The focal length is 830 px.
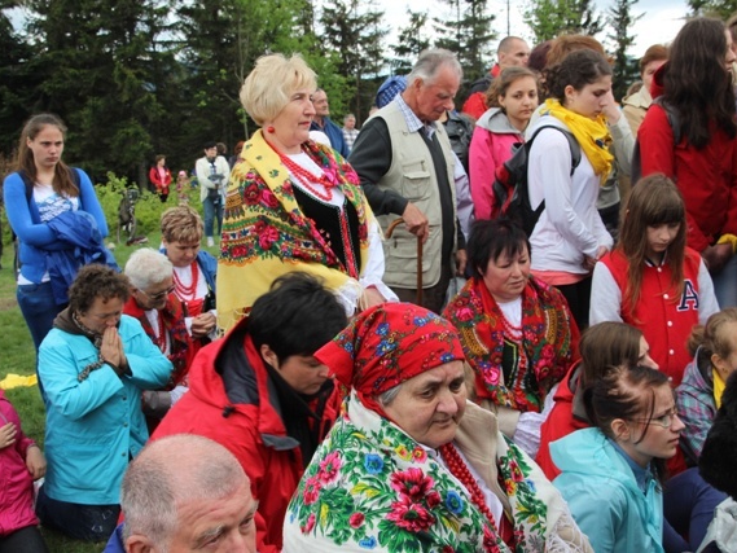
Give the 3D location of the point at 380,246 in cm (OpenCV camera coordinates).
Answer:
(6, -15, 427)

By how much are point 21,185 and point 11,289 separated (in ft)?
28.3

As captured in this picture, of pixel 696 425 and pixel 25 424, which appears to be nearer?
pixel 696 425

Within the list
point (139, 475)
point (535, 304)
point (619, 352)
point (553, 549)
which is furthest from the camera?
point (535, 304)

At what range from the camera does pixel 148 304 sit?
15.6 ft

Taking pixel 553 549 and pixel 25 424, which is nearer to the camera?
pixel 553 549

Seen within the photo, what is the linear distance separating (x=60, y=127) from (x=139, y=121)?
37.9 meters

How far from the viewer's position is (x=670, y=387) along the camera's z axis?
321 cm

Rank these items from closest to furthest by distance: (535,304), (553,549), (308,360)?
(553,549) < (308,360) < (535,304)

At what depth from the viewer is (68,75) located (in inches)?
1618

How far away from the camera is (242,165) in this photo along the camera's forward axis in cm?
395

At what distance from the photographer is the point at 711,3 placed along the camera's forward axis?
34509mm

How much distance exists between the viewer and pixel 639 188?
4.13 metres

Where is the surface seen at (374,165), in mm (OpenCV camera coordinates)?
(38, -656, 4894)

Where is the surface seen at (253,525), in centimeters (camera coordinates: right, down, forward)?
(-30, 64, 216)

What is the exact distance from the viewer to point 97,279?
4193 millimetres

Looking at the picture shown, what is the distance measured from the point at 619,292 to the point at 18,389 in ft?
16.2

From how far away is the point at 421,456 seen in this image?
7.32ft

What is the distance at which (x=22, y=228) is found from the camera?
525cm

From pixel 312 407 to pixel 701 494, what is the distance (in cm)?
168

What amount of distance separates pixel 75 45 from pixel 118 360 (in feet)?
140

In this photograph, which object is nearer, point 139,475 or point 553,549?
point 139,475

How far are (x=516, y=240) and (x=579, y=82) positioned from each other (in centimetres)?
115
